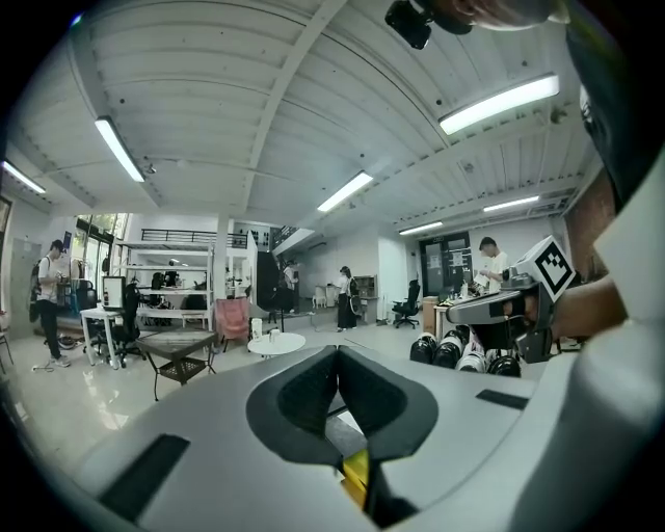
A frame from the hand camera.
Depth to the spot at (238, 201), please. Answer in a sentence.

The spot at (238, 201) lies at roughly 2.93 m from the camera.

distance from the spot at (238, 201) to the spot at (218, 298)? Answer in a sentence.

The Euclidean distance from the spot at (238, 201) to the spot at (218, 298) measures 2.09 m.

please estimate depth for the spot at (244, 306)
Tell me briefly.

The depth of the spot at (244, 306) is 2.93 m.

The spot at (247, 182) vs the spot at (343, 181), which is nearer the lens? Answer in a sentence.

In this photo, of the spot at (247, 182) and the spot at (343, 181), the one closer to the camera is the spot at (247, 182).

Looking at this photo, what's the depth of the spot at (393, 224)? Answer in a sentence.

The range from the camera to the spot at (393, 224) is 4.71 m.

